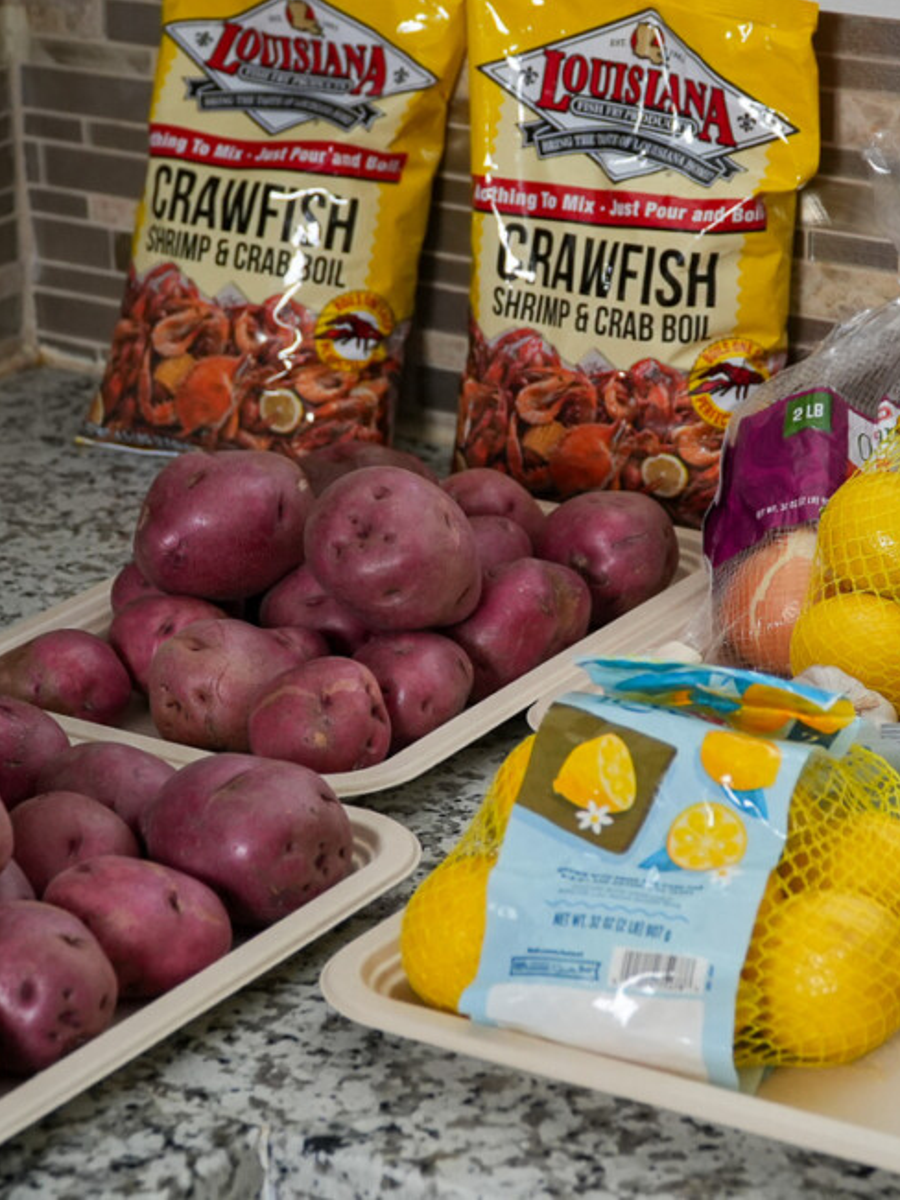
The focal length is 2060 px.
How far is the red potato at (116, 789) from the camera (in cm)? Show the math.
Endpoints: (55, 758), (156, 796)
True size ≈ 5.4 cm
Size in the image = √((156 - 55)² + (796 - 758)²) = 108 px
Depth = focal length · true size / size in the image = 2060 · 5.4 / 108 = 103.0 cm
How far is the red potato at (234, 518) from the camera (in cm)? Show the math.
Endpoints: (136, 527), (304, 527)
True size ≈ 10.1 cm
Size in the image = 304 - 136 = 168 px
Depth = focal length · true size / size in the image = 2060 · 10.1 / 168 = 123.8 cm
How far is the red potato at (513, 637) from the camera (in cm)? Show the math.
Endpoints: (463, 649), (582, 578)
True size ≈ 8.4 cm
Size in the image = √((582 - 463)² + (649 - 578)²) = 139 px
Depth = focal length · true size / size in the image = 2060 · 8.4 / 139 = 124.5 cm
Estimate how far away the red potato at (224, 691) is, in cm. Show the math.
Endpoints: (151, 658), (307, 657)
True size ≈ 8.9 cm
Size in the image = √((307 - 151)² + (658 - 657)²) = 156 px
Depth = focal length · true size / size in the image = 2060 · 8.9 / 156 = 117.5 cm
